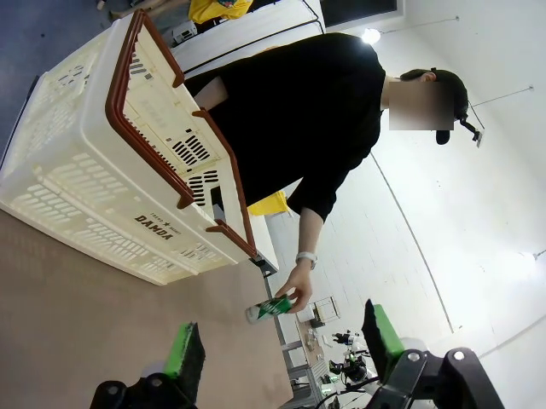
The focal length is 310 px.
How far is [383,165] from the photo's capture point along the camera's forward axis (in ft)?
12.825

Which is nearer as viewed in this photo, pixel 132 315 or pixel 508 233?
pixel 132 315

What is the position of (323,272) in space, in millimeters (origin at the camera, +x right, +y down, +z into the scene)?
(720, 774, 3824)

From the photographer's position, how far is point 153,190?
0.323 meters

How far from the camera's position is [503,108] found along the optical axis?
328.7cm

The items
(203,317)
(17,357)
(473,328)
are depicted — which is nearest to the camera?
(17,357)

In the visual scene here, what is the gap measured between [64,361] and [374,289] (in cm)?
369.4

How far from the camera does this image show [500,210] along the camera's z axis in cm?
320.8

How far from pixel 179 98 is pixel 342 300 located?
11.789 ft

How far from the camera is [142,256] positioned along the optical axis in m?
0.452

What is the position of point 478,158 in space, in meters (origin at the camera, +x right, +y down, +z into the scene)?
(2.876, -0.725, 3.487)

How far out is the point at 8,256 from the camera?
0.281 m

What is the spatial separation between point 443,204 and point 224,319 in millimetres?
3519

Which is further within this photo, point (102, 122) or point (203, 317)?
point (203, 317)

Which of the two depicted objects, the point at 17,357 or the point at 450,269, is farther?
the point at 450,269

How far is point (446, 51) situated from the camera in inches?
152.47

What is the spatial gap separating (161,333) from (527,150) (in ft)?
15.560

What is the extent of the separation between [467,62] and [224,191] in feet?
15.838

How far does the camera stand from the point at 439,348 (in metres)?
3.023

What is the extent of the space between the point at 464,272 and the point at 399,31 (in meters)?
4.068

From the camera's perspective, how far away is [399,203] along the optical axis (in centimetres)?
370.5

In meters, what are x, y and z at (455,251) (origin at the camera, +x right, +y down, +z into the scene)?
(2.325, 0.499, 3.297)

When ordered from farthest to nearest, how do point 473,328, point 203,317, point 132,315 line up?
point 473,328
point 203,317
point 132,315
